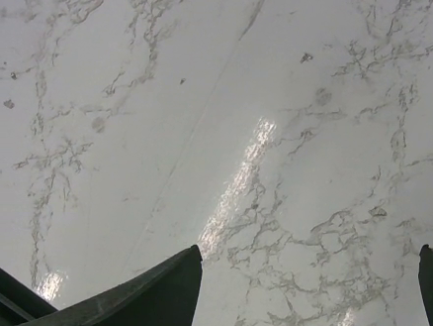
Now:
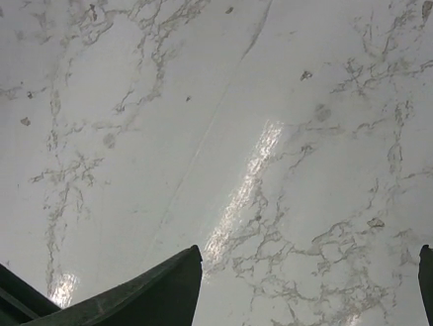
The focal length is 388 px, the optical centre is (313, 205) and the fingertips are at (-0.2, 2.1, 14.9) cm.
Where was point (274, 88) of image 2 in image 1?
[273, 71]
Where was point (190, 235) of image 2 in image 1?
[183, 224]
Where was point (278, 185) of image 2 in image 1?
[276, 172]
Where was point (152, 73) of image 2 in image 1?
[145, 54]
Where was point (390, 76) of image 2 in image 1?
[395, 59]
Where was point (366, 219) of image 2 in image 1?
[367, 208]
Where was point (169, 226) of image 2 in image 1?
[161, 215]
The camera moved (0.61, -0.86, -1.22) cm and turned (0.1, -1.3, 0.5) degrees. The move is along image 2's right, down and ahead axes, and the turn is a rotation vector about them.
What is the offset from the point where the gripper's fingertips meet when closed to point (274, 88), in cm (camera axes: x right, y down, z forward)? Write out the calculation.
In image 1: (273, 71)
Lens distortion: small
Corrected for the turn = (273, 71) rotated by (-0.1, 1.3, -0.5) degrees = (281, 72)
Disparity in y = 72 - 88 = -16 px
Pixels from centre = 72 - 205 = -133 px
Depth = (focal length · move down - pixels from centre · move ahead) / disparity = (388 · (-0.86) - (-133) · (-1.22)) / (-16) = (-333.68 - 162.26) / (-16) = -495.94 / (-16) = 31.0 cm
Right of the camera = (x - centre x) · depth / focal length = (274 - 313) · 31.0 / 388 = -3.1 cm
Down from the camera = (y - centre y) · depth / focal length = (88 - 205) · 31.0 / 388 = -9.3 cm
From the fingertips = (right, down, depth) - fingertips = (-3.1, -9.3, 31.0) - (-0.2, 2.1, 14.9) = (-2.9, -11.4, 16.1) cm
Between the fingers? no
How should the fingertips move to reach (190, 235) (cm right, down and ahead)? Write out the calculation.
In image 1: (183, 224)
Lens distortion: small
Corrected for the turn = (183, 224) rotated by (-0.1, 1.3, -0.5) degrees = (193, 226)
Disparity in y = 226 - 235 = -9 px, too small to triangulate
Estimated depth ≈ 33.4 cm
Right of the camera = (x - centre x) · depth / focal length = (190 - 313) · 33.4 / 388 = -10.6 cm
Down from the camera = (y - centre y) · depth / focal length = (235 - 205) · 33.4 / 388 = 2.6 cm
From the fingertips = (right, down, depth) - fingertips = (-10.6, 2.6, 33.4) - (-0.2, 2.1, 14.9) = (-10.4, 0.5, 18.5) cm
Between the fingers? no
